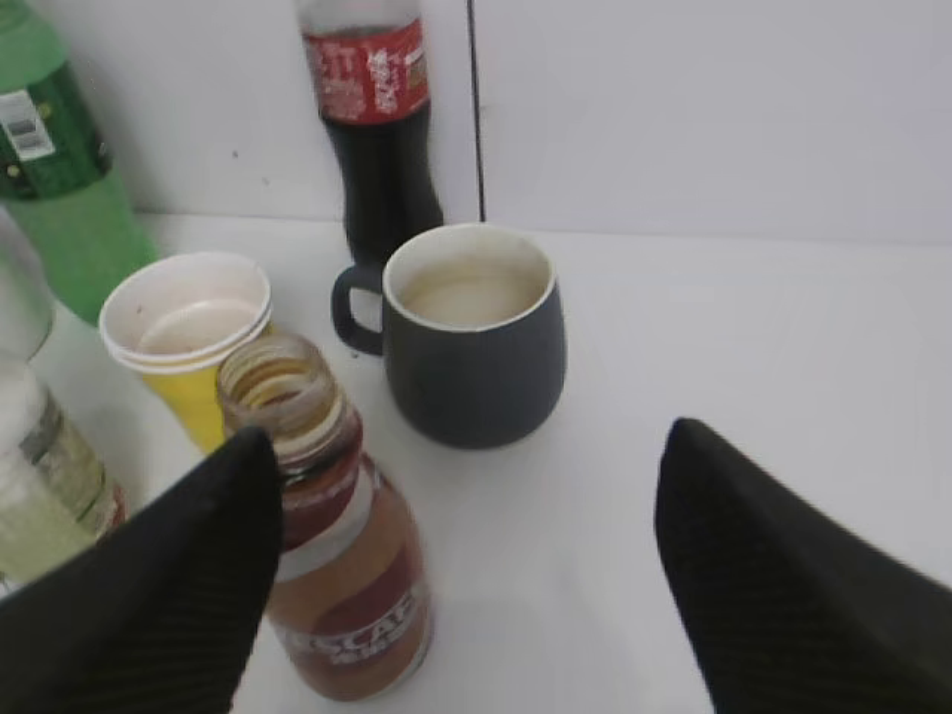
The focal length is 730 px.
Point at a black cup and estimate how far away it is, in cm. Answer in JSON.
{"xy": [470, 345], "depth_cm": 29.8}
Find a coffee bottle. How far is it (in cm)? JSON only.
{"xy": [348, 606], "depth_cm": 21.8}
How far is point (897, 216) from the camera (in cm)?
43.7
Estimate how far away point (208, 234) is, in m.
0.493
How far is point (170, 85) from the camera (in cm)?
44.2
